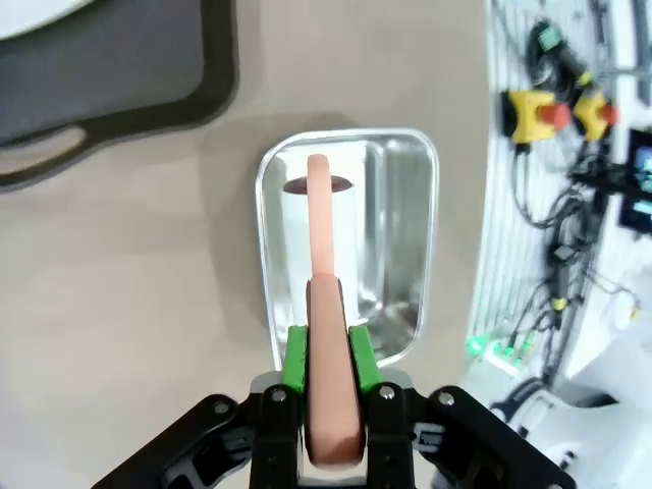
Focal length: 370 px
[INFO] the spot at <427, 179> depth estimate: 25 centimeters
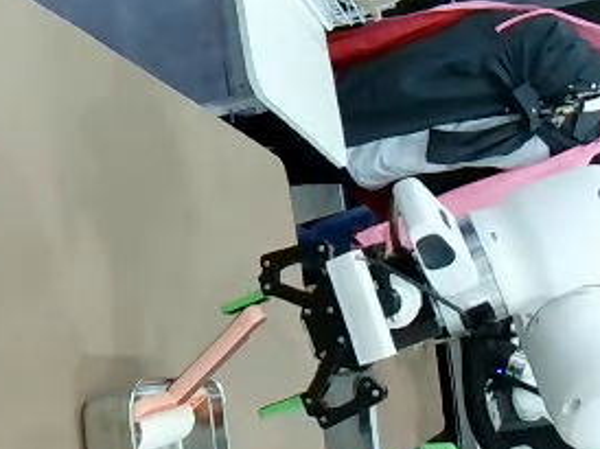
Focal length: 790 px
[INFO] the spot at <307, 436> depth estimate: 115 centimeters
